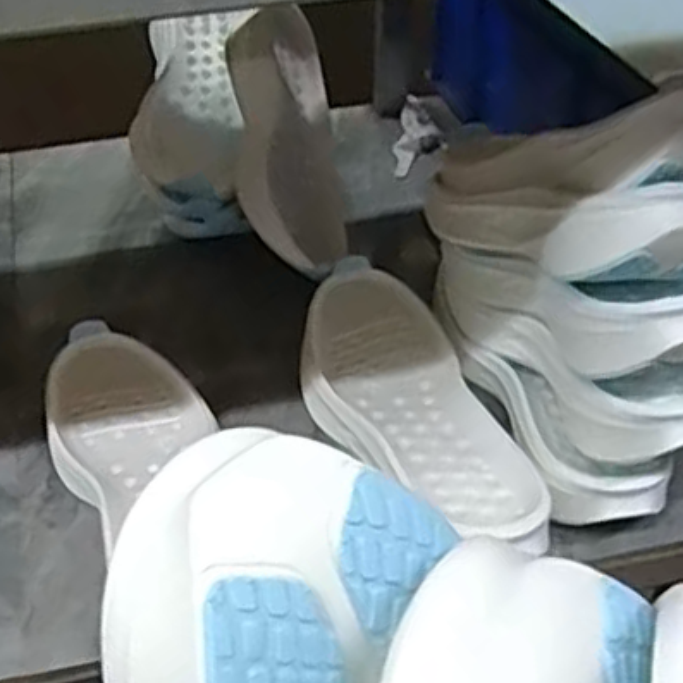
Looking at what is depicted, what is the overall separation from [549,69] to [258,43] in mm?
279

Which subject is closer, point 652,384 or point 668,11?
point 652,384

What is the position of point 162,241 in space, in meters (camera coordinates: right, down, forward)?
(-0.160, -0.088, 0.871)

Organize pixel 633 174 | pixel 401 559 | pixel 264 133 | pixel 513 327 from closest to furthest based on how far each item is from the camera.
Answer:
1. pixel 401 559
2. pixel 633 174
3. pixel 513 327
4. pixel 264 133

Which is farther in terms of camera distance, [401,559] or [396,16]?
[396,16]

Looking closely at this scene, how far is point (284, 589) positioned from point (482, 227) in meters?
0.483

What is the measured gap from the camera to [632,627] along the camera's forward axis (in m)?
0.209

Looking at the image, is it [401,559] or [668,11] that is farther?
[668,11]

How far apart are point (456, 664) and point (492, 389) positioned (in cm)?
54.0

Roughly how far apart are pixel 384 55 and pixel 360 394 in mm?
472

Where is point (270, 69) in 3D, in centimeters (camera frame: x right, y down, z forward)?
(-5.9, -22.3, 82.8)

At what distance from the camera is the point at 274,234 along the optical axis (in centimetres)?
80.6

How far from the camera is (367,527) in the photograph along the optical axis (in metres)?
0.208

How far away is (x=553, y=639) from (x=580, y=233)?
36.7 centimetres

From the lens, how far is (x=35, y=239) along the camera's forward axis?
2.952 ft

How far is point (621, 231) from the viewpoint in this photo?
51.0cm

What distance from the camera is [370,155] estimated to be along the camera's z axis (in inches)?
38.82

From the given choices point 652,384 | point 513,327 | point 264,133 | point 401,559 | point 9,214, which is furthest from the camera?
point 9,214

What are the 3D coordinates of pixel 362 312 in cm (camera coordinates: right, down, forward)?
(1.5, -2.1, 73.0)

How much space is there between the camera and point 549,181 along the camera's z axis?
58.0 cm

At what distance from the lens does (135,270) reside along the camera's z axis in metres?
0.842

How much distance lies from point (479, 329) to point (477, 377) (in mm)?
41

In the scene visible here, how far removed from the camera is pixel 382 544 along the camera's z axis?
0.210m
